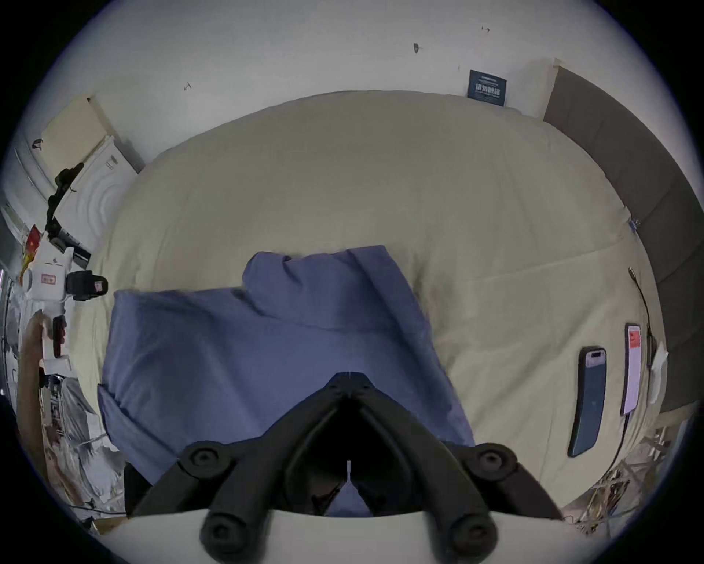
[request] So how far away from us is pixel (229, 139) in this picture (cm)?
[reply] 47.1cm
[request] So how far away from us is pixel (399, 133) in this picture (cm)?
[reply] 34.8cm
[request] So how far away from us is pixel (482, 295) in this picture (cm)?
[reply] 20.0cm
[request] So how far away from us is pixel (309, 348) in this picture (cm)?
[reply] 19.7cm
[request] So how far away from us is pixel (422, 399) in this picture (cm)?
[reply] 16.6cm
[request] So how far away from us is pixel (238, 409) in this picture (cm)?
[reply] 17.7cm
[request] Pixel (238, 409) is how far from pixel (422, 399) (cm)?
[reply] 19.1cm
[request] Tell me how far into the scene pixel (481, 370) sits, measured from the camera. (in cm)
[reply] 17.0cm
